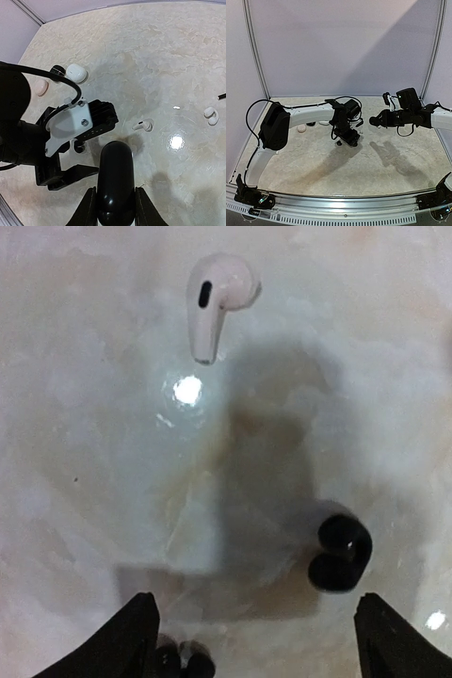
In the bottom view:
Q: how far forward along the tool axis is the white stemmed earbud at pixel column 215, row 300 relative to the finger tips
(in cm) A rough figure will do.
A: Approx. 3 centimeters.
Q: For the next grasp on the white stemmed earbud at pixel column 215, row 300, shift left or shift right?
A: Left.
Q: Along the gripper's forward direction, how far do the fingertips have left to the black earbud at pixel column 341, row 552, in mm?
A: Approx. 15 millimeters.
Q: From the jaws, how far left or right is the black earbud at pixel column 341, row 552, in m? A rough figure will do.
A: Right: 0.03 meters.
